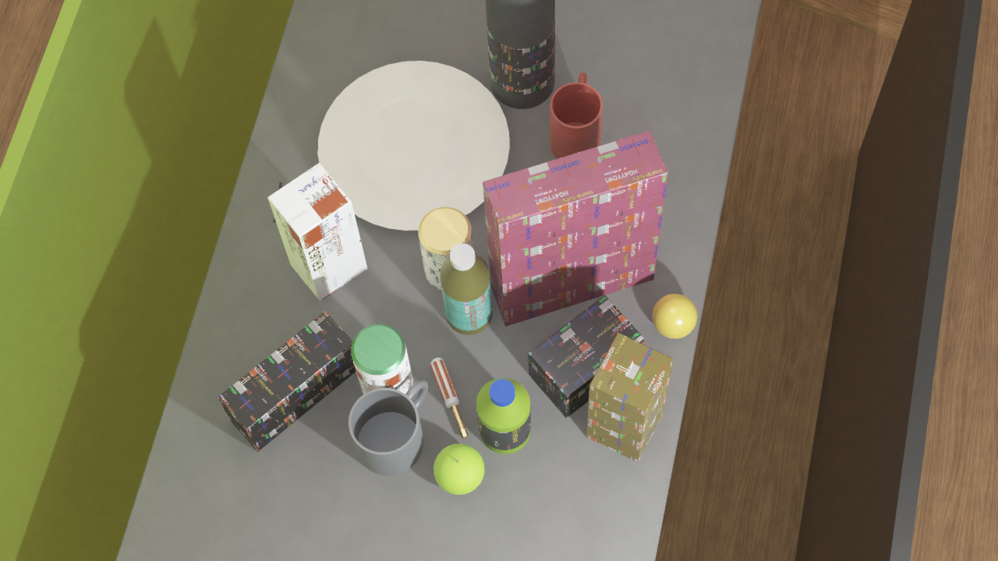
Query: Let me know the depth of pixel (675, 335). Measure in feet. Answer in a sentence.
Result: That's 7 feet.
Query: the depth at the ball @ (674, 315)? Measure in feet. Tell me briefly.
Result: Approximately 7 feet.
Query: In three-dimensional space, how far apart are the box @ (575, 227) and the mug @ (575, 112)? Measure in feet. Tell me briefly.
Result: About 1 foot.
Query: how far away is the box @ (575, 227) from the camera in this shot
Measure in feet. Answer in a sentence.
Result: It's 6 feet away.
Query: Compute the depth of the mug @ (575, 112) in camera coordinates. Measure in feet. Tell me briefly.
Result: Roughly 7 feet.
Query: Give the depth of pixel (868, 450) relative to the camera. Measure in feet. Answer in a sentence.
Result: The depth is 7 feet.
Query: distance camera pixel (562, 19)
Measure in feet. Answer in a sentence.
Result: Its depth is about 8 feet.
Query: Taking depth into account, what's the distance between pixel (600, 58) and pixel (387, 330)? Measure in feet. Tell me briefly.
Result: 2 feet or so.
